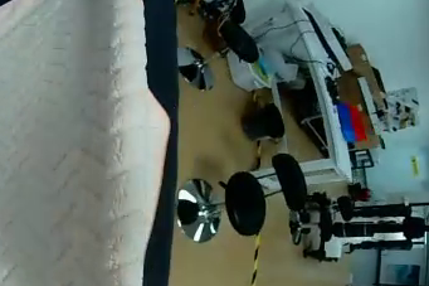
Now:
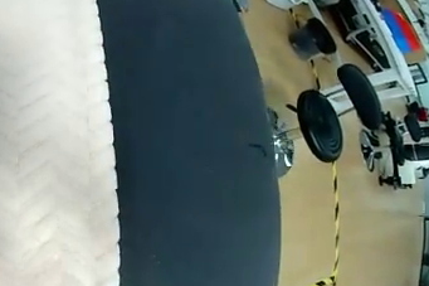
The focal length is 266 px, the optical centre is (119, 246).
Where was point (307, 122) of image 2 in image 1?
[231, 199]
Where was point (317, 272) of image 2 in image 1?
out of view
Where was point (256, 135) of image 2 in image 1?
[159, 224]
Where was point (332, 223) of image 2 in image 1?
out of view
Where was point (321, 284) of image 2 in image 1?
out of view
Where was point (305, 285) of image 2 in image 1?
out of view
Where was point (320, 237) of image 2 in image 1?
out of view
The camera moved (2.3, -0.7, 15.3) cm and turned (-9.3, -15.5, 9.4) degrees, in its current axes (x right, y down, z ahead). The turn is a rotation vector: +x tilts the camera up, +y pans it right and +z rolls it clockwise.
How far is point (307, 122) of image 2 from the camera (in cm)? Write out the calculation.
In image 1: (231, 199)
Lens distortion: too large to triangulate
Depth by eye ≈ 70.5 cm
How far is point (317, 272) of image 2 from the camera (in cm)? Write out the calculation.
In image 1: out of view, so can't triangulate
Depth by eye ≈ 120.7 cm
